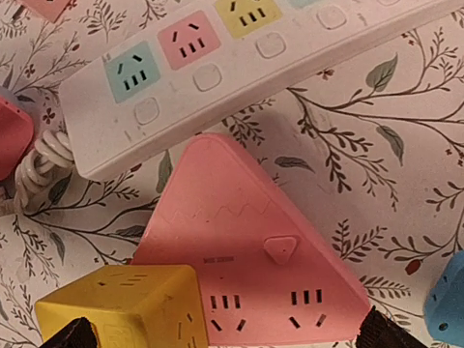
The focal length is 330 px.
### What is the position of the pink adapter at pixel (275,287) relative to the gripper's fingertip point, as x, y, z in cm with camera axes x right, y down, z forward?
(2.5, 0.6, 6.1)

